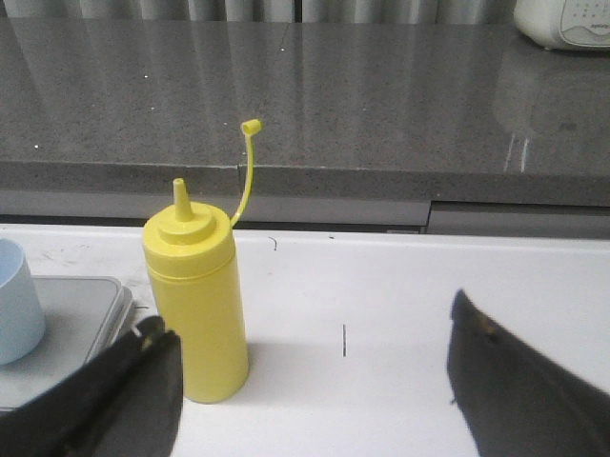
**Question:** Which would be the incorrect pick if the instruction was 'take the one on the left in this view', the yellow bottle at (189, 243) or the cup?
**Answer:** The yellow bottle.

**Question:** If this photo were flipped top-to-bottom, which side of the yellow bottle at (189, 243) would the cup be on: right or left?
**Answer:** Left.

